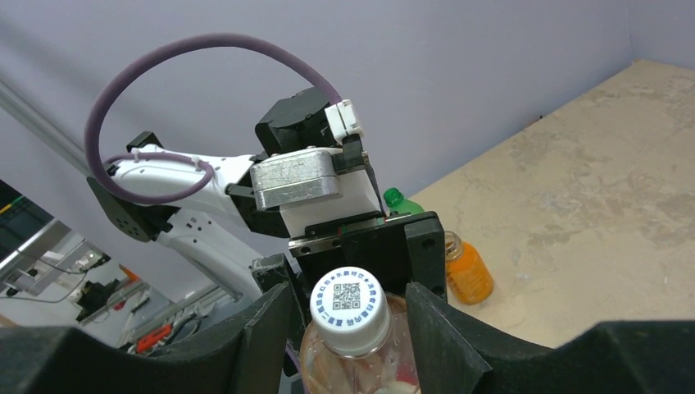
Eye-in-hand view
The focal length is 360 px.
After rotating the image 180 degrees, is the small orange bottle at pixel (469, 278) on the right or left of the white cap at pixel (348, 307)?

left

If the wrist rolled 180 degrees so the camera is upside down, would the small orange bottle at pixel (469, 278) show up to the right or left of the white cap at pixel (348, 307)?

left

